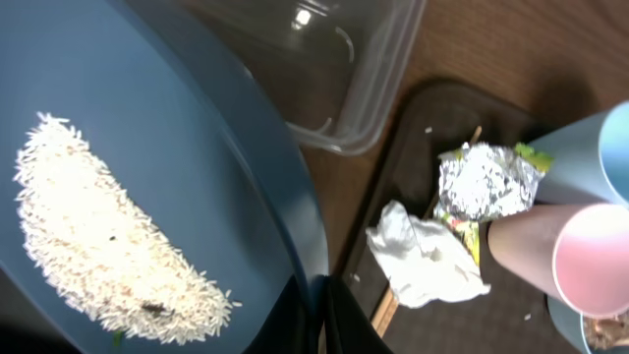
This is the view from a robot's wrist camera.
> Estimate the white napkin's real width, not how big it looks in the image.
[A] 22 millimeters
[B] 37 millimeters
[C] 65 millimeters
C
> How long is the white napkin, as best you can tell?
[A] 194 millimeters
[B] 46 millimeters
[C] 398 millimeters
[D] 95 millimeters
D
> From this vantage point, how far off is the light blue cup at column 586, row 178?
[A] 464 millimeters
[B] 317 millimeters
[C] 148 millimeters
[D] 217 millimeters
D
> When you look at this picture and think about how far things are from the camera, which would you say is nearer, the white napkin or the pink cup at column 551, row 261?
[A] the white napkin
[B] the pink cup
B
